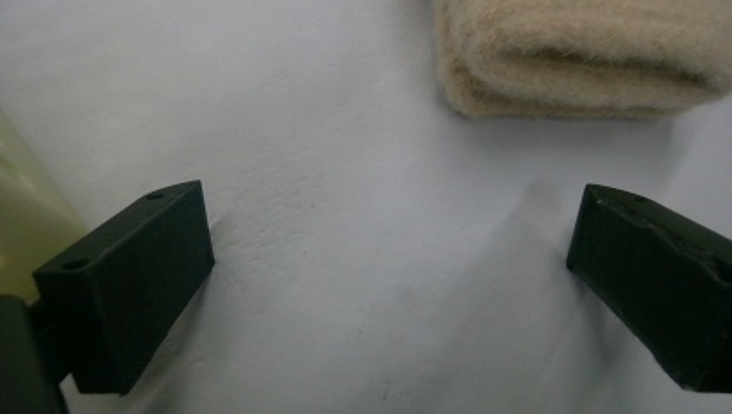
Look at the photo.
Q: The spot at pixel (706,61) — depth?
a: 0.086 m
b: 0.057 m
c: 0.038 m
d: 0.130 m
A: a
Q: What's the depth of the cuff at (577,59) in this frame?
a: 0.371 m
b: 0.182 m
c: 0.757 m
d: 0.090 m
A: d
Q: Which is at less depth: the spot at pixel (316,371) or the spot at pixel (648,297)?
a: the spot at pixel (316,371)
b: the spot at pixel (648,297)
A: b
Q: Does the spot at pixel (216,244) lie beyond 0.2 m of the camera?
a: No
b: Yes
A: a
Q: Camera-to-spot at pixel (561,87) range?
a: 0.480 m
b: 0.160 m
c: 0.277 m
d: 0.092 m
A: d
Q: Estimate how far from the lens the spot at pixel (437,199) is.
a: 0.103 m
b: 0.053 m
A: a
